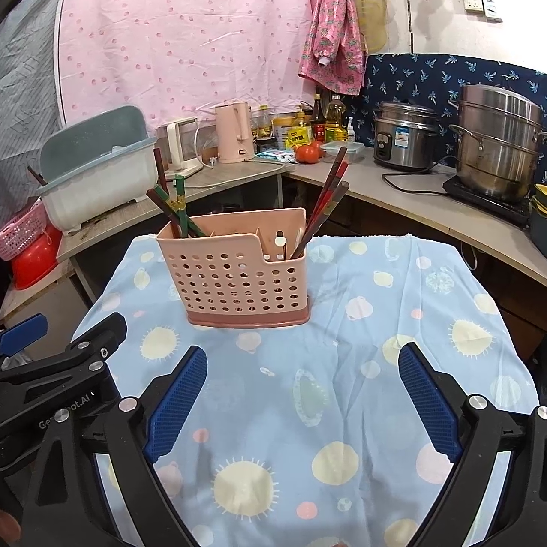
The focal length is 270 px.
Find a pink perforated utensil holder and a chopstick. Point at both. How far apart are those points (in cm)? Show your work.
Pink perforated utensil holder: pixel (227, 286), depth ≈ 32.6 cm
Chopstick: pixel (344, 149), depth ≈ 28.8 cm
Gap in the image plane ≈ 21.8 cm
Depth gap = 32.6 − 28.8 = 3.8 cm
Straight-line distance = √(gap in the image plane² + depth gap²) = √(21.8² + 3.8²) = 22.1 cm
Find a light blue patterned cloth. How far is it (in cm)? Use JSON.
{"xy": [303, 443], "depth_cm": 23.5}
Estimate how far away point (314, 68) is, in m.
0.96
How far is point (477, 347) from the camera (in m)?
0.30
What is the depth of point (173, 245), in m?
0.29
